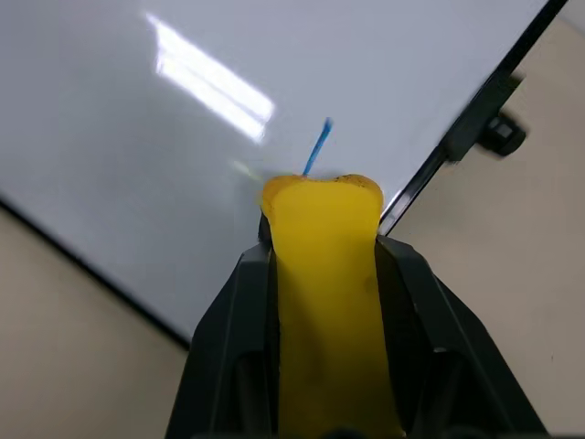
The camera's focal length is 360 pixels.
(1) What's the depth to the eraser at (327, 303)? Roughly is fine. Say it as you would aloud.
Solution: three inches
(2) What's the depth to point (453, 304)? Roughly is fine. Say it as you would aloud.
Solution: three inches
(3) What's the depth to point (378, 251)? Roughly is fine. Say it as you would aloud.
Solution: four inches
